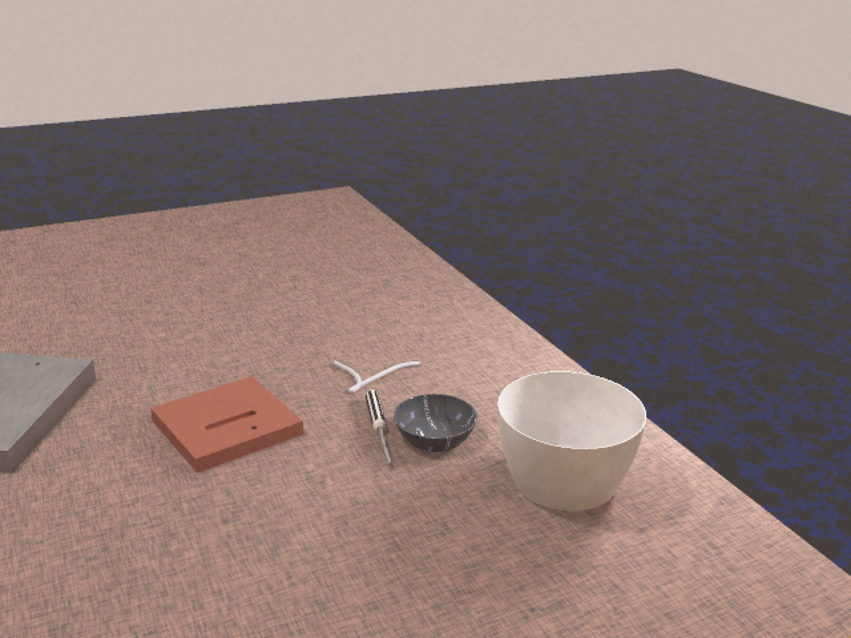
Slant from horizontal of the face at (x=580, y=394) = 82 degrees
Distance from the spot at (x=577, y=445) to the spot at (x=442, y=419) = 6.3 in
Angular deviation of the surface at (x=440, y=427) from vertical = 90 degrees
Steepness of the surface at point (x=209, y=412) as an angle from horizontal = 0 degrees
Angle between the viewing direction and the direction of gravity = 64 degrees
